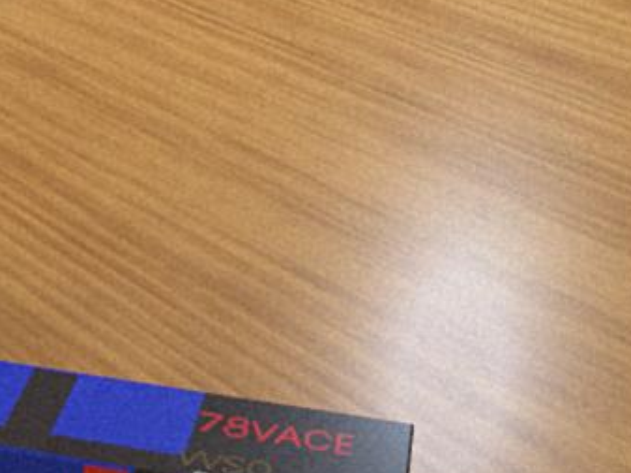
The difference in camera distance, point (337, 4) minus point (568, 133), is 14.7cm.
The distance from point (568, 133) to the box at (17, 466) is 38.6cm.
Point (2, 449) lies at a distance from point (607, 57) of about 50.1cm.
In the real scene, point (601, 386) and point (337, 4) are separated by 39.2cm, point to point.
The distance of point (214, 384) from point (248, 455) is about 10.0cm.
Measured from the camera, the closer of point (601, 386) and the box at (17, 466) is the box at (17, 466).
